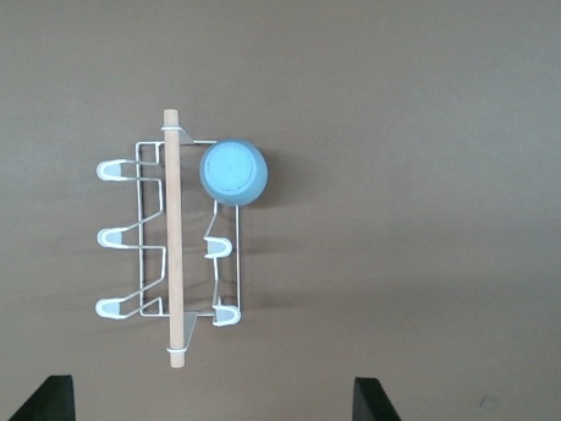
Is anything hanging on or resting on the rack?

Yes, one item is.

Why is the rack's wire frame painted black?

The rack's wire frame isn't black; it is white.

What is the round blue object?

An upside-down cup

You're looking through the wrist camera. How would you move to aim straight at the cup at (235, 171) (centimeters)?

0.2 cm right / 8.9 cm up

